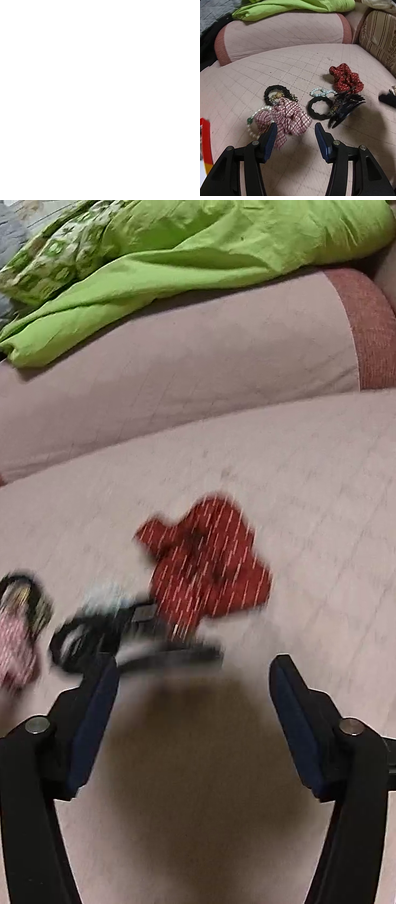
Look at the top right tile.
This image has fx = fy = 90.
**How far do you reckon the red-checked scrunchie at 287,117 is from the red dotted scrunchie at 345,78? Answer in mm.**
171 mm.

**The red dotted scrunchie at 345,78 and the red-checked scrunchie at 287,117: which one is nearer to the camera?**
The red-checked scrunchie.

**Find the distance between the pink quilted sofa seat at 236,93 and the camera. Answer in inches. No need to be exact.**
8 in.

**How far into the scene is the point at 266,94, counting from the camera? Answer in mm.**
185 mm.

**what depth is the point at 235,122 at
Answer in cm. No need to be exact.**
16 cm.

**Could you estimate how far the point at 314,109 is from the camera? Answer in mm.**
186 mm.

